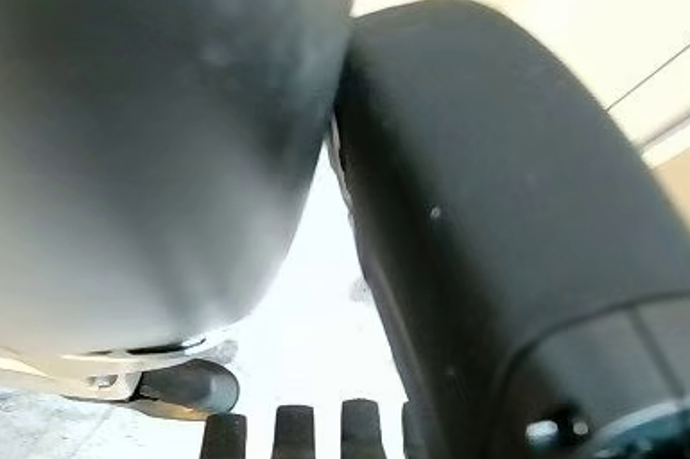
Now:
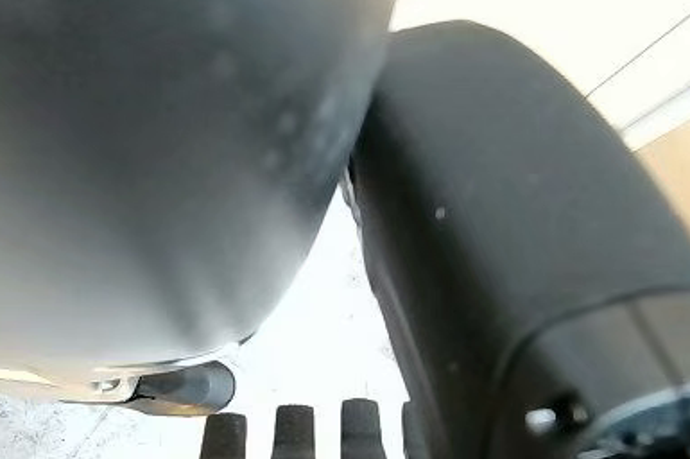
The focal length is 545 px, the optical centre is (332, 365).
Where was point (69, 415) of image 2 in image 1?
[71, 412]
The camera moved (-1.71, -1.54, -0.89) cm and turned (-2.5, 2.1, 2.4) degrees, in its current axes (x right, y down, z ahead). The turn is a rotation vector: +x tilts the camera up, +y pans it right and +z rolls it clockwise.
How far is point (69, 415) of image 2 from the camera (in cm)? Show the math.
In image 1: (71, 412)
Lens distortion: small
Corrected for the turn = (71, 412) rotated by (2.5, -2.1, -2.4) degrees = (49, 400)
Parallax in x = 49 - 69 = -20 px
Pixels from centre = 49 - 332 = -283 px
Depth = (focal length * move right - pixels from centre * move ahead) / parallax = (545 * (-1.71) - (-283) * (-0.89)) / (-20) = (-931.95 - 251.87) / (-20) = -1183.82 / (-20) = 59.2 cm
